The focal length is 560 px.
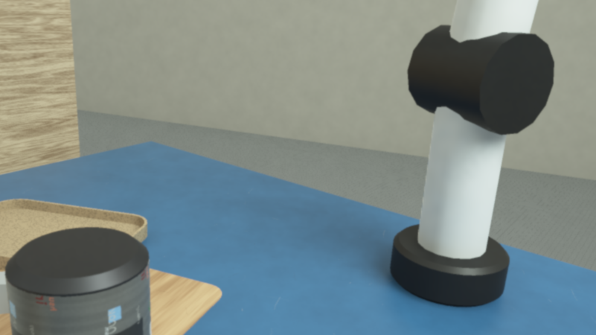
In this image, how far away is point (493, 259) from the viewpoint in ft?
1.51

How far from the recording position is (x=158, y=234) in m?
0.55

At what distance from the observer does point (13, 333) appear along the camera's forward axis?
209mm

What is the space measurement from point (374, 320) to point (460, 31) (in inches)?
8.90

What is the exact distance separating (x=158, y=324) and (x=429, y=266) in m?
0.21

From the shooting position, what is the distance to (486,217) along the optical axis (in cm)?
45.4

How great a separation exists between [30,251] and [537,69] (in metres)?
0.36

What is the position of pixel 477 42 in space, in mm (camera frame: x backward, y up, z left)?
(-407, 89, -129)

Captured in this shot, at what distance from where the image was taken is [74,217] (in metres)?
0.57

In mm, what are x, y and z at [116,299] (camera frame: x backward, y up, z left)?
(-203, -48, 66)

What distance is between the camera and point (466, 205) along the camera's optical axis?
0.44 metres

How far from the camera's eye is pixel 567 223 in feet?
8.60

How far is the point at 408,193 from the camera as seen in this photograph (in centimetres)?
288.4

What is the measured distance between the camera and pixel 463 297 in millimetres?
446

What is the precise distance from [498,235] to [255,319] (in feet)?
7.28

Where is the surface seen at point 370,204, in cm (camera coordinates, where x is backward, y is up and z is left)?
(-270.7, -17.8, -35.1)

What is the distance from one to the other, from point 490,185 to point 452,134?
0.05 m
